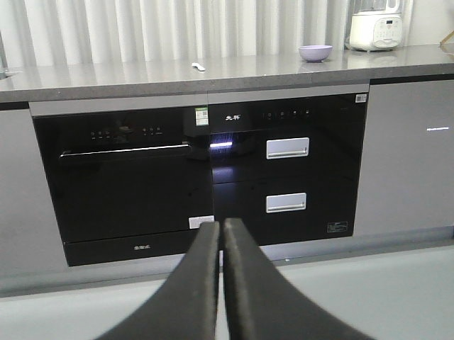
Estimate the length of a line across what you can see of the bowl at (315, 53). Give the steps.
Real span ≈ 11.1 cm
Endpoints: (300, 53), (329, 53)
Span in the image = 329 - 300 = 29 px
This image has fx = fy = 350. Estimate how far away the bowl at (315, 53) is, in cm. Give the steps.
Distance = focal length * real span / span in the image = 350 * 11.1 / 29 = 134.0 cm
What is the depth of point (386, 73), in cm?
124.3
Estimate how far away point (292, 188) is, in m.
1.387
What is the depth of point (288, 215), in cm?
143.3
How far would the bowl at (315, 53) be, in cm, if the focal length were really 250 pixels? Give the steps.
Distance = focal length * real span / span in the image = 250 * 11.1 / 29 = 95.7 cm
